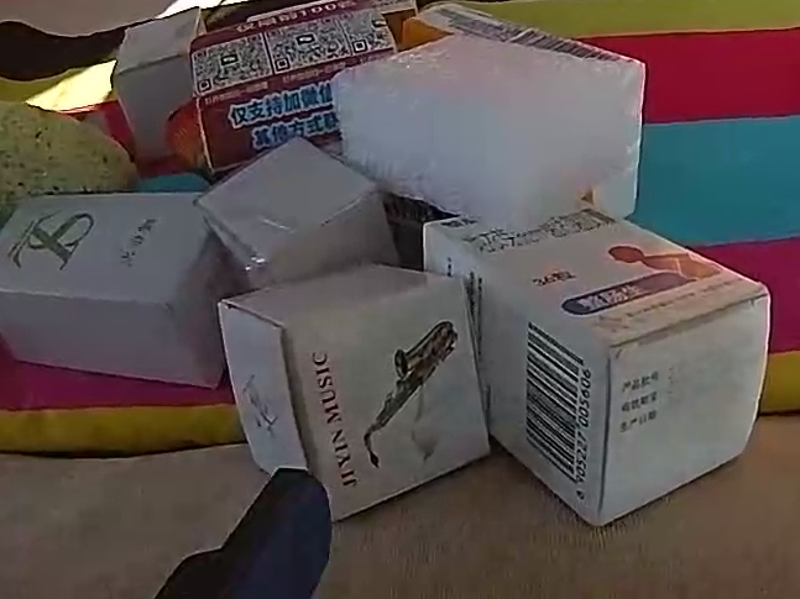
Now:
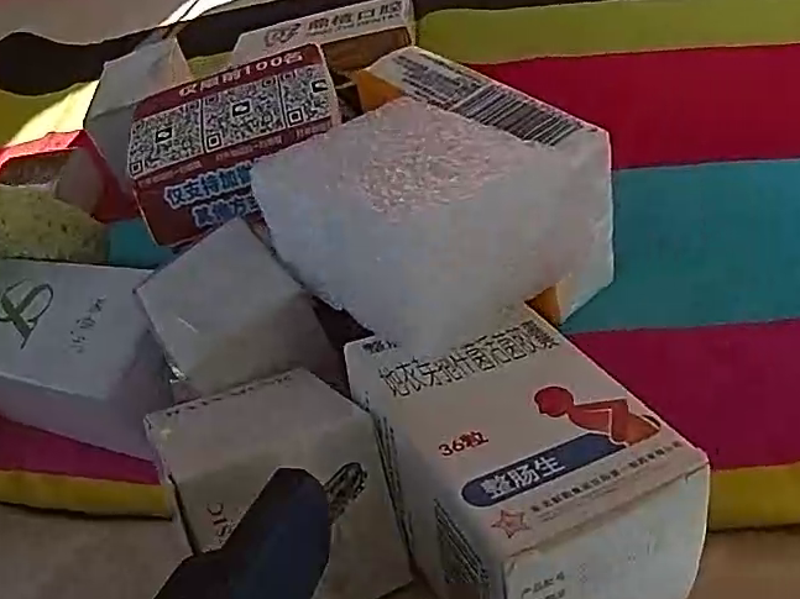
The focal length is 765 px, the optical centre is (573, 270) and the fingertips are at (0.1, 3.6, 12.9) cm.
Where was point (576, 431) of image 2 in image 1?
[650, 271]
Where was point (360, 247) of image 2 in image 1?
[445, 137]
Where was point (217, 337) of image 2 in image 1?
[292, 230]
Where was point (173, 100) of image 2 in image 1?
[232, 35]
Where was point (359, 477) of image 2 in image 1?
[448, 338]
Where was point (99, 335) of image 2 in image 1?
[151, 249]
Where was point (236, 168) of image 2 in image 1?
[301, 91]
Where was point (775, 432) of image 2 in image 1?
[794, 322]
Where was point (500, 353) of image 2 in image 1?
[569, 227]
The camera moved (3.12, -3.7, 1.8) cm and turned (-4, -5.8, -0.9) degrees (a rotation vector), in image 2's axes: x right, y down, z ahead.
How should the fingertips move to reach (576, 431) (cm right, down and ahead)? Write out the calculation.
Match in image 1: (650, 271)
Lens distortion: small
With the camera's turn undone = (650, 271) rotated by (4, 5.8, 0.9) degrees = (730, 219)
Shift in y = 219 - 431 = -212 px
Pixels from centre = 219 - 270 = -51 px
Depth = (focal length * move down - pixels from centre * move ahead) / shift = (765 * (-3.7) - (-51) * 1.8) / (-212) = (-2830.5 - (-91.8)) / (-212) = -2738.7 / (-212) = 12.9 cm
Right of the camera = (x - centre x) * depth / focal length = (576 - 573) * 12.9 / 765 = 0.1 cm
Down from the camera = (y - centre y) * depth / focal length = (431 - 270) * 12.9 / 765 = 2.7 cm
From the fingertips = (right, down, depth) - fingertips = (0.1, 2.7, 12.9) - (0.1, 3.6, 12.9) = (0.0, -0.9, 0.0) cm
Is that point where the fingertips would close? yes
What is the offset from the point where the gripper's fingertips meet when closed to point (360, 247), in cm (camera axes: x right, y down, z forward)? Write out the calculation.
Match in image 1: (445, 137)
Lens distortion: small
With the camera's turn undone = (445, 137) rotated by (4, 5.8, 0.9) degrees = (525, 82)
Shift in x = 525 - 360 = 165 px
Pixels from centre = 525 - 573 = -48 px
Depth = (focal length * move right - pixels from centre * move ahead) / shift = (765 * 3.12 - (-48) * 1.8) / 165 = (2386.8 - (-86.4)) / 165 = 2473.2 / 165 = 15.0 cm
Right of the camera = (x - centre x) * depth / focal length = (360 - 573) * 15.0 / 765 = -4.2 cm
Down from the camera = (y - centre y) * depth / focal length = (247 - 270) * 15.0 / 765 = -0.5 cm
From the fingertips = (right, down, depth) - fingertips = (-4.2, -0.5, 15.0) - (0.1, 3.6, 12.9) = (-4.3, -4.1, 2.1) cm
Is that point where the fingertips would close? no
